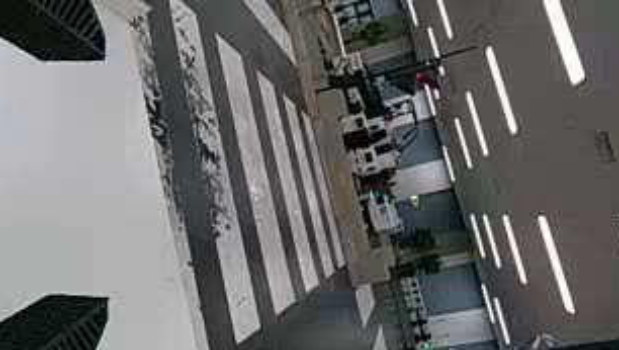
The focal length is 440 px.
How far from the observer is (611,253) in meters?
4.160

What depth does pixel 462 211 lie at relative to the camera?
47.241 feet

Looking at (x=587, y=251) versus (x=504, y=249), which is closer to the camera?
(x=587, y=251)

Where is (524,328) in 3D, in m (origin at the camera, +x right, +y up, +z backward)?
(4.189, -3.019, -8.966)

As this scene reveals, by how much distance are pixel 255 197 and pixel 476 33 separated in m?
5.166

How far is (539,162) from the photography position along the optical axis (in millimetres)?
5574

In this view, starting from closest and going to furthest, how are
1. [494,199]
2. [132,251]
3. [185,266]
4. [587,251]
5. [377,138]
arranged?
[132,251] → [185,266] → [587,251] → [494,199] → [377,138]

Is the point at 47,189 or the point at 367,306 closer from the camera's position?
the point at 47,189

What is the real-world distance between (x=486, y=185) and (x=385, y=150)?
7.243 ft

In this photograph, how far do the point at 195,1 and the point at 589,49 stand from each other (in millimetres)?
3063

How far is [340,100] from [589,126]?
3689 millimetres

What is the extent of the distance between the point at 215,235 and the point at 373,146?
284.47 inches

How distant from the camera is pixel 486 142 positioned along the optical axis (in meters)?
8.234

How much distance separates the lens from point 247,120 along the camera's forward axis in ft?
12.109

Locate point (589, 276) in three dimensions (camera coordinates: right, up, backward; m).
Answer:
(2.926, -1.066, -4.869)

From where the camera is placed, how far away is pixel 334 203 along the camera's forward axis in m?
6.872

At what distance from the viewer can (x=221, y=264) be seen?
8.343 ft

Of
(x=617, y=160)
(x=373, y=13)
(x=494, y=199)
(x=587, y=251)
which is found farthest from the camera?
(x=373, y=13)

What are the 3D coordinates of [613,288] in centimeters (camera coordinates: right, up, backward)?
(281.1, -105.5, -432.3)

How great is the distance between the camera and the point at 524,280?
798.0 centimetres

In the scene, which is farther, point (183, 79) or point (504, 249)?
point (504, 249)

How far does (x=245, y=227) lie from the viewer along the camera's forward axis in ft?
10.003

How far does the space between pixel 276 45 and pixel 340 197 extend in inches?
110.49
